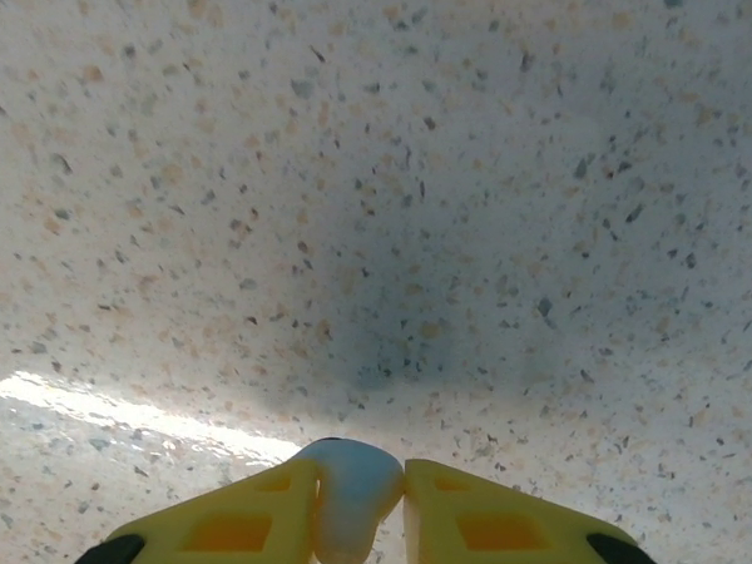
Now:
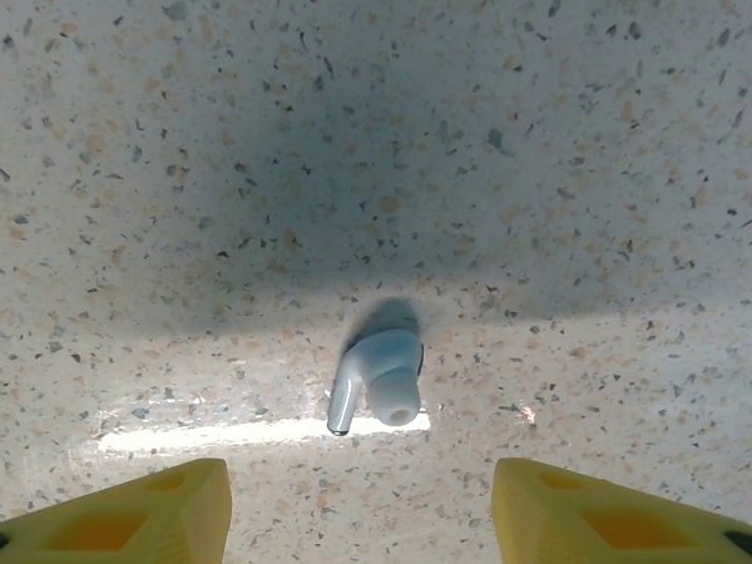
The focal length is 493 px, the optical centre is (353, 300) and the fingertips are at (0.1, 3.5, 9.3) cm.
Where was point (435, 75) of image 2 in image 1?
[512, 233]
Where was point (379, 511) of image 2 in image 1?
out of view
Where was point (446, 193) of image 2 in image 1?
[484, 339]
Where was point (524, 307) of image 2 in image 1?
[514, 465]
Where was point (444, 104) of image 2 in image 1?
[511, 261]
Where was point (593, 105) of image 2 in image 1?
[636, 309]
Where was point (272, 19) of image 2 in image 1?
[387, 130]
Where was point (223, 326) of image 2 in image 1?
[223, 388]
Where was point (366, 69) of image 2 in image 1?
[454, 205]
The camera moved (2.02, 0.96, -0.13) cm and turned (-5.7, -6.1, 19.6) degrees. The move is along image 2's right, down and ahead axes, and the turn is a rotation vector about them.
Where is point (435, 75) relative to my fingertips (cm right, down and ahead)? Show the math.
Match in image 1: (512, 233)
Lens distortion: small
With the camera's turn undone = (512, 233) rotated by (5.7, 6.1, -19.6) degrees = (533, 117)
Parallax in x = 533 − 435 = 98 px
Pixels from centre = 533 − 353 = 180 px
Depth = (focal length × move right − pixels from centre × move ahead) ÷ parallax = (493 × 2.02 − 180 × (-0.13)) ÷ 98 = (995.86 − (-23.4)) ÷ 98 = 1019.26 ÷ 98 = 10.4 cm
Right of the camera = (x − centre x) × depth ÷ focal length = (435 − 353) × 10.4 ÷ 493 = 1.7 cm
Down from the camera = (y − centre y) × depth ÷ focal length = (75 − 300) × 10.4 ÷ 493 = -4.7 cm
From the fingertips = (right, down, depth) − fingertips = (1.7, -4.7, 10.4) − (0.1, 3.5, 9.3) = (1.6, -8.2, 1.1) cm
Is that point where the fingertips would close? no
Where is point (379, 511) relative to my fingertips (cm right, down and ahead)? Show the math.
Match in image 1: out of view, so can't triangulate
Depth ≈ 13.9 cm
Right of the camera = (x − centre x) × depth ÷ focal length = (379 − 353) × 13.9 ÷ 493 = 0.7 cm
Down from the camera = (y − centre y) × depth ÷ focal length = (511 − 300) × 13.9 ÷ 493 = 5.9 cm
From the fingertips = (right, down, depth) − fingertips = (0.7, 5.9, 13.9) − (0.1, 3.5, 9.3) = (0.6, 2.4, 4.6) cm
Is that point where the fingertips would close? no
